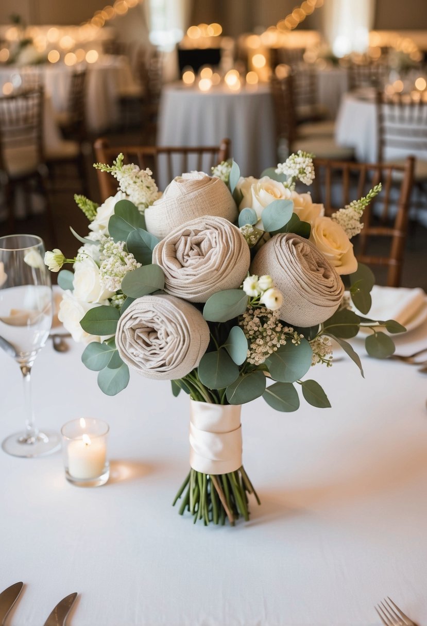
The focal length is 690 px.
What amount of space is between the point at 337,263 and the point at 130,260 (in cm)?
25

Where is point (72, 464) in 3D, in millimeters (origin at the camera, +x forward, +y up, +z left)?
(946, -209, 193)

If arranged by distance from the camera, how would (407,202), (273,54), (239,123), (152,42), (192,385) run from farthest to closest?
1. (152,42)
2. (273,54)
3. (239,123)
4. (407,202)
5. (192,385)

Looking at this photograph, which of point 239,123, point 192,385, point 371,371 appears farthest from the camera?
point 239,123

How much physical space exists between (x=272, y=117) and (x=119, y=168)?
16.2 ft

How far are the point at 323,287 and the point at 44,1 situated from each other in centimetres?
1131

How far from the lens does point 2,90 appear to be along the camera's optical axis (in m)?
5.92

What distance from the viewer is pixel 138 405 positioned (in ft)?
3.83

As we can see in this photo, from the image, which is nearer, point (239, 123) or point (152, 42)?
point (239, 123)

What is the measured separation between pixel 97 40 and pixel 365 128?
7.26 meters

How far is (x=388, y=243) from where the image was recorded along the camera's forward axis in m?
4.71

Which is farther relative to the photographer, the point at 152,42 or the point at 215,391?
the point at 152,42

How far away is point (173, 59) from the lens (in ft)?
37.0

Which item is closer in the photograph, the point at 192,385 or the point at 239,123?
the point at 192,385

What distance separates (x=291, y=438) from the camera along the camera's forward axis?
107cm

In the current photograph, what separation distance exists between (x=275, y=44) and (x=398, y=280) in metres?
9.95

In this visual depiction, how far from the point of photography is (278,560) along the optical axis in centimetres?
82

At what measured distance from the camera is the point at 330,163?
6.86ft

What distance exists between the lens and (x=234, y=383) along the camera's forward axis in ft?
2.54

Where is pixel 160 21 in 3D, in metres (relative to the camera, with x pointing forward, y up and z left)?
(11.75, 4.98, 0.91)

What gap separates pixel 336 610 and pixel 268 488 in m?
0.23

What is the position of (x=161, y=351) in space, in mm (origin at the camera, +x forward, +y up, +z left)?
(697, -39, 53)

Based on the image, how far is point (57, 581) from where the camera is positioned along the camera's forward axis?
2.58 feet
